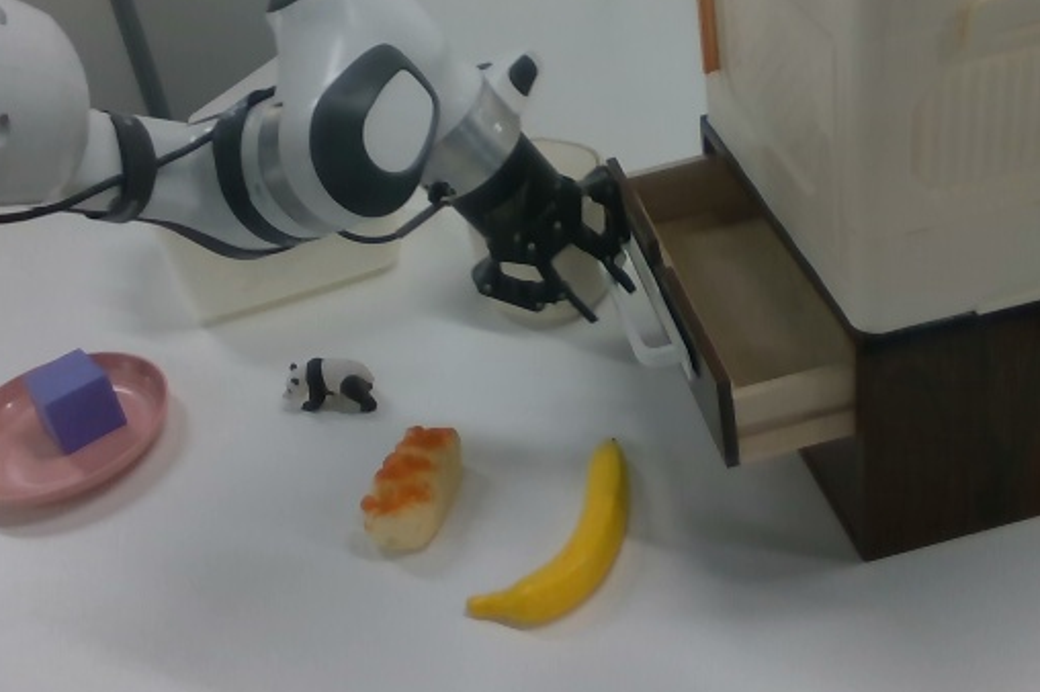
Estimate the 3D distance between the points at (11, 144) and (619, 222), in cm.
47.7
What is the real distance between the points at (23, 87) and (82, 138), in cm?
4.7
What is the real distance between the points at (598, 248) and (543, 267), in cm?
4.6
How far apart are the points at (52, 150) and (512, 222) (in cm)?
36.4
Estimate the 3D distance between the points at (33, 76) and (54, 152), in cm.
3.8
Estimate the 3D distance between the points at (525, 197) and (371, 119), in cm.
16.9
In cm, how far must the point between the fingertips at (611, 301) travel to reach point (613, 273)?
3.6
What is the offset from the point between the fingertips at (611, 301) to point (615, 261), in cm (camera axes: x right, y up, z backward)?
0.2, 3.3, 2.8
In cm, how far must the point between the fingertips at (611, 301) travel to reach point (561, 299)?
4.9
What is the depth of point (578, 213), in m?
0.931
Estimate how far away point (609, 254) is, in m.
0.956
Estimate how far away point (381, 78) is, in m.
0.755
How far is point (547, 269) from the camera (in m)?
0.941
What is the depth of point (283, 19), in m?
0.771
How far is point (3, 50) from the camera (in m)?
0.565
